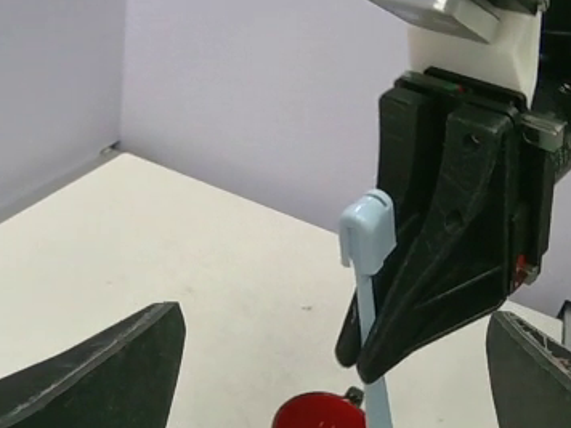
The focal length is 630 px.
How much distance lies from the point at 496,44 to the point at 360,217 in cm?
8.2

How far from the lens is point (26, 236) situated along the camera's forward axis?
0.79 metres

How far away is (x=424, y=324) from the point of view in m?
0.28

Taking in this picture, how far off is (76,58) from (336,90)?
351 millimetres

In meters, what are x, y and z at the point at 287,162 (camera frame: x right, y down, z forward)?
(0.006, -0.075, 0.948)

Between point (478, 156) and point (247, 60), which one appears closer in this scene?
point (478, 156)

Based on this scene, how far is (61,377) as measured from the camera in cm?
10.0

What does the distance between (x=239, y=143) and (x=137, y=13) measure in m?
0.23

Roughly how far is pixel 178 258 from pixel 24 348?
219 millimetres

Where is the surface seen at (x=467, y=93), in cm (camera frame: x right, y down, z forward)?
(7.3, -4.8, 24.8)

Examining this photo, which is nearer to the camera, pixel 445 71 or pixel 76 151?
pixel 445 71

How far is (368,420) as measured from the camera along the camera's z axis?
30.1cm

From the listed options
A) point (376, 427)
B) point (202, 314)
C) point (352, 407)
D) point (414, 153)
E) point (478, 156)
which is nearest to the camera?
point (478, 156)

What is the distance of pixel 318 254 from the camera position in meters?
0.87

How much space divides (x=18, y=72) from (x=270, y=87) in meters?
0.32

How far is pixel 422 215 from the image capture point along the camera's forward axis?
270mm

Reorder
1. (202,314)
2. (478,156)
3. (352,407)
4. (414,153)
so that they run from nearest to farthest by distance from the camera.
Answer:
(478,156), (414,153), (352,407), (202,314)

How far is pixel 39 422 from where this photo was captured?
0.285 ft

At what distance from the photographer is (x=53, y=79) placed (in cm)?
86.5

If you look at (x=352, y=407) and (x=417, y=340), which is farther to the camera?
(x=352, y=407)

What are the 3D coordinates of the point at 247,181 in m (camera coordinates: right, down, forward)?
(-0.056, -0.049, 0.992)

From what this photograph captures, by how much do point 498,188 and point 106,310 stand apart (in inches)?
21.67

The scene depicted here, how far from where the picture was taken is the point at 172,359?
0.15 meters
